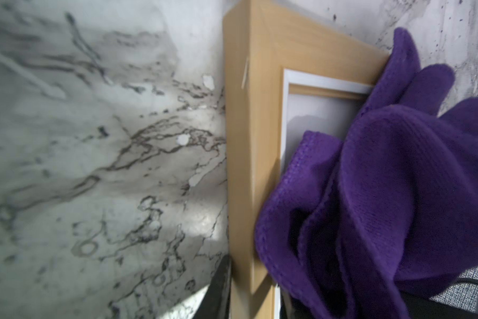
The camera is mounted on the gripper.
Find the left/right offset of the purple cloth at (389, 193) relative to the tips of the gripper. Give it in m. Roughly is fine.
Right by 0.07m
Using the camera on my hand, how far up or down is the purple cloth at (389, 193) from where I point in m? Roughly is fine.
Up by 0.04m
